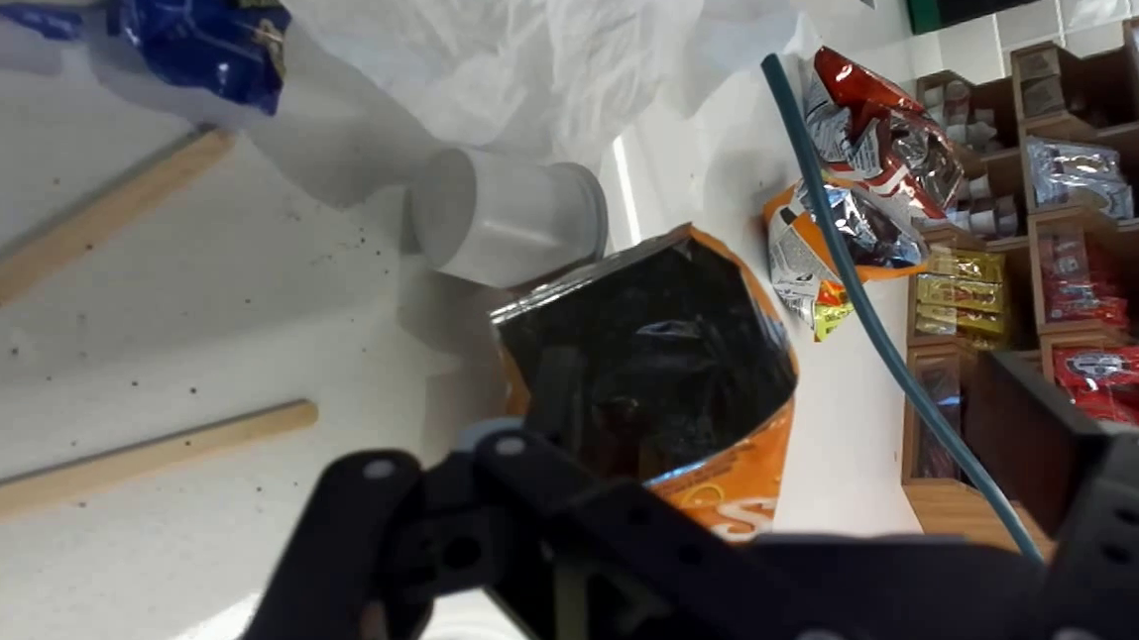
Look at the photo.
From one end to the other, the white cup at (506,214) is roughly 59 millimeters.
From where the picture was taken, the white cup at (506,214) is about 205 millimeters away.
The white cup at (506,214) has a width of 38 millimeters.
